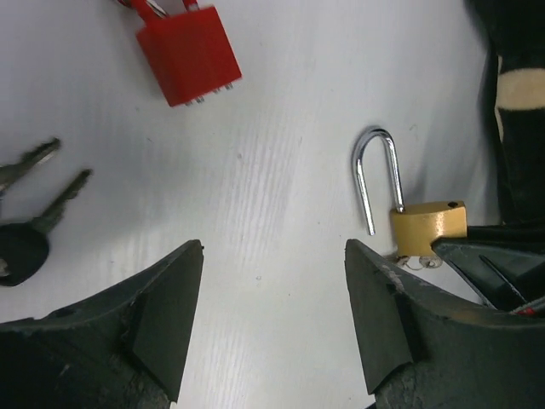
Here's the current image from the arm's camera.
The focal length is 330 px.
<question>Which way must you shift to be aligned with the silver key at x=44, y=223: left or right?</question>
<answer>Confirmed: left.</answer>
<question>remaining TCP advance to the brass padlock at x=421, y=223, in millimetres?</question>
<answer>82 mm more.</answer>
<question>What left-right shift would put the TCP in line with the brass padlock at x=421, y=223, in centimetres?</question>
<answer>About 12.3 cm to the right.</answer>
